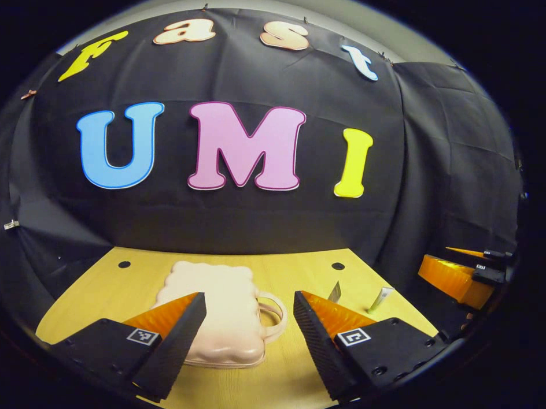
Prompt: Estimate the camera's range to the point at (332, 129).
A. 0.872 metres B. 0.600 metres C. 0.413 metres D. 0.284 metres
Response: B. 0.600 metres

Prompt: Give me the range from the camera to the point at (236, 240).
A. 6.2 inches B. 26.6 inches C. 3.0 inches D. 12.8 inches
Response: B. 26.6 inches

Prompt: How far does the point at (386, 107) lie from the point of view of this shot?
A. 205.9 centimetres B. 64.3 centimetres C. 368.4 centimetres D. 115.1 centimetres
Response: B. 64.3 centimetres

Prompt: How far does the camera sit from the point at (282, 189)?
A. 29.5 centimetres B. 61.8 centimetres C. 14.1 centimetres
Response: B. 61.8 centimetres

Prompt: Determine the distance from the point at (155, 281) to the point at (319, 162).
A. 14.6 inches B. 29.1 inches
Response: B. 29.1 inches

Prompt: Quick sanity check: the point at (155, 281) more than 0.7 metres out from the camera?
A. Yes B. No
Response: B. No

